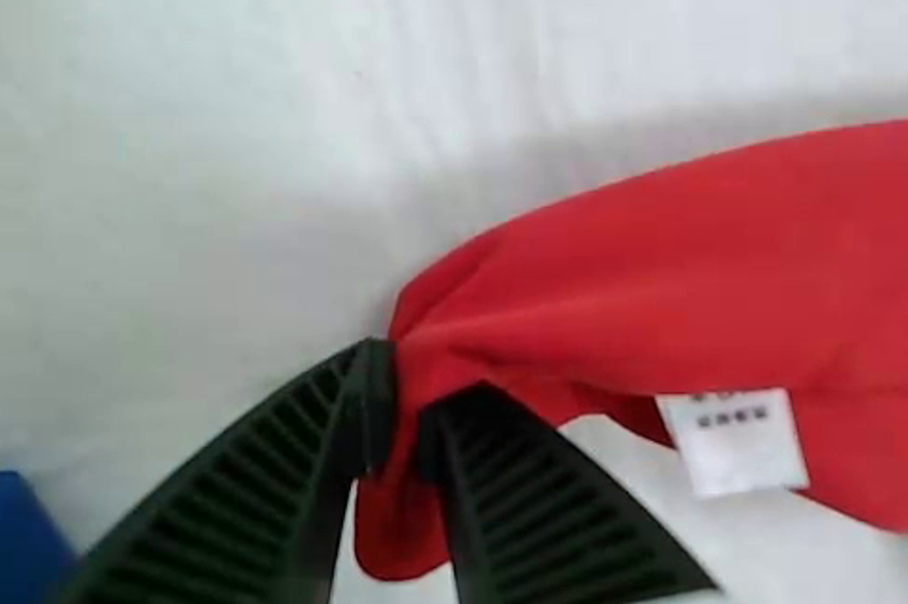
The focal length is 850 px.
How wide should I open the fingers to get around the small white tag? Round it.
~0.02 meters
